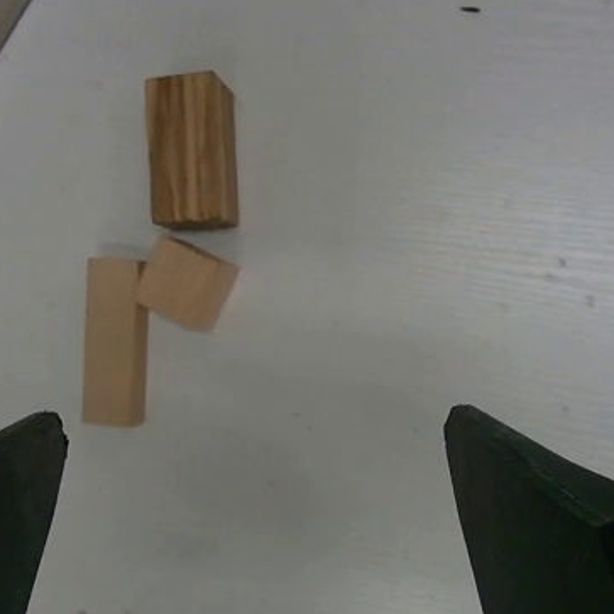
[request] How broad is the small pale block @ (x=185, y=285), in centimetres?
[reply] It measures about 3.5 cm.
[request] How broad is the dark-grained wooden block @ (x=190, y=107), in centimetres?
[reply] It measures about 3.5 cm.
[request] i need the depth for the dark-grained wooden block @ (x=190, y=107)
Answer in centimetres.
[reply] The camera is 26.6 cm from the dark-grained wooden block @ (x=190, y=107).
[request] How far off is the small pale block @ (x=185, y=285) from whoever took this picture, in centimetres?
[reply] Estimated at 27.1 cm.
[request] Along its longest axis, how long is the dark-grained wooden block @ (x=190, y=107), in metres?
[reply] Probably 0.061 m.
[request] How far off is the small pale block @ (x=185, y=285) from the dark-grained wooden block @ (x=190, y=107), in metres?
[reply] About 0.071 m, straight-line.
